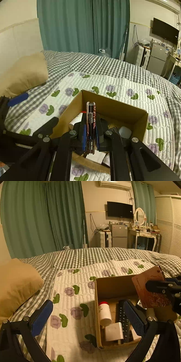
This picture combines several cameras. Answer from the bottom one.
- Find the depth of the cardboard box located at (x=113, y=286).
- about 26.7cm
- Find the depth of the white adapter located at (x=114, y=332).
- about 17.8cm
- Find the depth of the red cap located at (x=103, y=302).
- about 25.7cm
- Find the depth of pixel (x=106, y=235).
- about 174.0cm
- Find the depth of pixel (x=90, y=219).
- about 190.6cm
